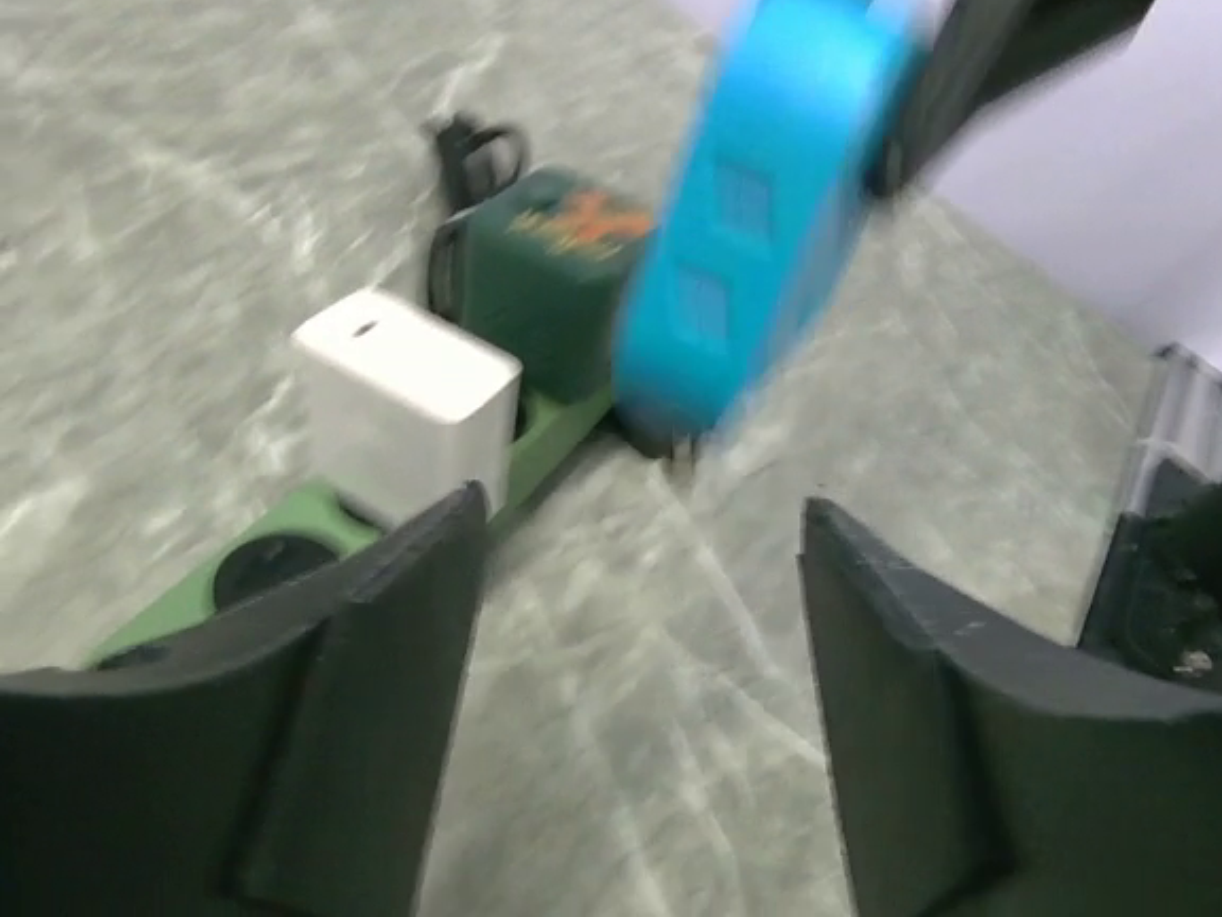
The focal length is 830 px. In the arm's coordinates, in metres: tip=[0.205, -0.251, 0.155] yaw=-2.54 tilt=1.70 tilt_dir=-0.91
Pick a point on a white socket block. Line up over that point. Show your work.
White socket block: pixel (412, 402)
Where the gripper would land: (643, 511)
Offset right in the image ≈ -0.047 m
Offset up in the image ≈ 0.058 m
Image right, in the arm's axes = (cos(yaw), sin(yaw)) = (cos(-2.54), sin(-2.54)) = (-0.824, -0.566)
Image up, in the arm's axes = (-sin(yaw), cos(yaw)) = (0.566, -0.824)
Move = offset right · image right + offset up · image up = -0.047 · (-0.824, -0.566) + 0.058 · (0.566, -0.824) = (0.072, -0.021) m
Goal = tip + move = (0.205, -0.251) + (0.072, -0.021) = (0.277, -0.272) m
Distance to move = √(0.072² + (-0.021)²) = 0.075 m
Lined up already (within 0.02 m)? 0.075 ≥ 0.02, so no
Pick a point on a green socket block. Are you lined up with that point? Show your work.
Green socket block: pixel (308, 523)
Where the gripper would land: (643, 511)
Offset right in the image ≈ -0.068 m
Offset up in the image ≈ 0.059 m
Image right, in the arm's axes = (cos(yaw), sin(yaw)) = (cos(-2.54), sin(-2.54)) = (-0.824, -0.566)
Image up, in the arm's axes = (-sin(yaw), cos(yaw)) = (0.566, -0.824)
Move = offset right · image right + offset up · image up = -0.068 · (-0.824, -0.566) + 0.059 · (0.566, -0.824) = (0.089, -0.010) m
Goal = tip + move = (0.205, -0.251) + (0.089, -0.010) = (0.294, -0.261) m
Distance to move = √(0.089² + (-0.010)²) = 0.090 m
Lined up (within 0.02 m)? 0.090 ≥ 0.02, so no
